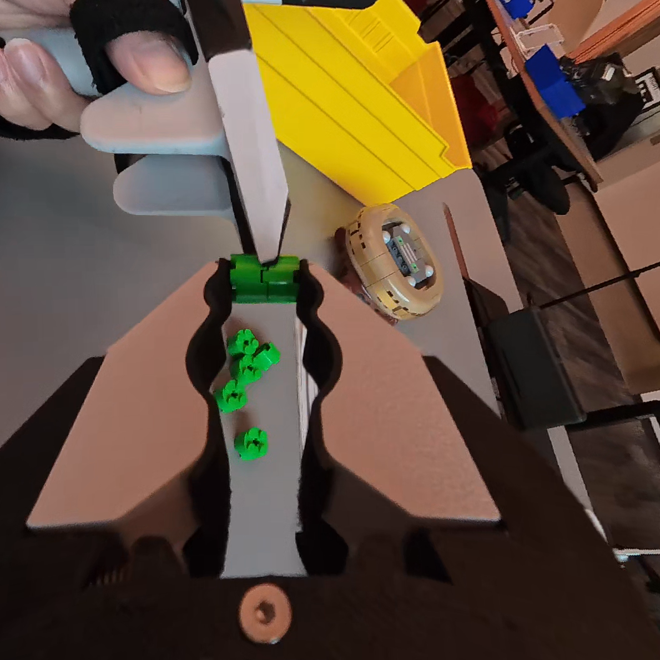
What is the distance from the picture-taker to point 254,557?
232mm

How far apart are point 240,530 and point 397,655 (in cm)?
19.9

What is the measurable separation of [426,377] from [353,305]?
0.028m

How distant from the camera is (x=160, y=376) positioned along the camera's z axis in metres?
0.086

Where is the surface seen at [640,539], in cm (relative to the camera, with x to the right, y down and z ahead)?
(182.0, 123.0, 304.2)

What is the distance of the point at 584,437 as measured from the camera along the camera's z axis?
9.981 feet

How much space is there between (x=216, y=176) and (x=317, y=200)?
24.1cm

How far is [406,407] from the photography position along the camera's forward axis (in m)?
0.085

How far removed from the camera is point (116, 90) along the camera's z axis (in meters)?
0.134

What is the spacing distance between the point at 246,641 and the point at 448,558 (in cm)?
2.8

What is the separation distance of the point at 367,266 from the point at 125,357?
26.2 cm

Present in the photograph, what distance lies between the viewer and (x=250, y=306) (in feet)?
0.957

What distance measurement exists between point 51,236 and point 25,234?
1.2cm

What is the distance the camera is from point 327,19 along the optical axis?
467mm

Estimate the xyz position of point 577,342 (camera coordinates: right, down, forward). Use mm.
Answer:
(1843, 67, 3712)

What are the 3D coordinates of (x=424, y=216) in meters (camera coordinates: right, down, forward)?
(0.111, -0.143, 0.562)

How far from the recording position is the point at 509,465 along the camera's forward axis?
7.7 cm

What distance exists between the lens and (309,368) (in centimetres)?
11.4
